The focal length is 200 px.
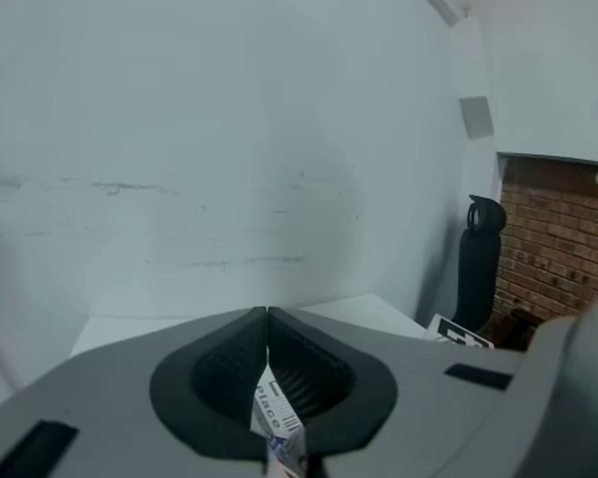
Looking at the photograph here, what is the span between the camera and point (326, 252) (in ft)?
1.780

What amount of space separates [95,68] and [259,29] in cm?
34.1

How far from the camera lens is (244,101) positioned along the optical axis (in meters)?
0.325

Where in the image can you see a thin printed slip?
[280, 424]

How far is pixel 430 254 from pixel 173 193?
104.9 cm

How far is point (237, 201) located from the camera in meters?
0.383

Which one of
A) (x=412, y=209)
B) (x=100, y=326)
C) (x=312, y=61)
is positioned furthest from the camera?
(x=412, y=209)

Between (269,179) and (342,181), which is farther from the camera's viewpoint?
(342,181)

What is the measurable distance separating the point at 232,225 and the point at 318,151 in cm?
26.0

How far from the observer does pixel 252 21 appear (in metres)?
0.269

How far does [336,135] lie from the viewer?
1.485 ft

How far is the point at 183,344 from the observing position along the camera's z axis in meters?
0.064

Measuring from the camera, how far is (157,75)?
0.753ft

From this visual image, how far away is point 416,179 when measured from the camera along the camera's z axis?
2.218 ft

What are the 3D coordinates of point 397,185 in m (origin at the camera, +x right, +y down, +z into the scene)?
(0.325, -0.164, 0.625)

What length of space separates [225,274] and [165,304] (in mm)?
147

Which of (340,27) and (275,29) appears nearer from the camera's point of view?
(275,29)

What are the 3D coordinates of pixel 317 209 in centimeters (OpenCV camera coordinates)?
(4.6, -7.0, 48.7)
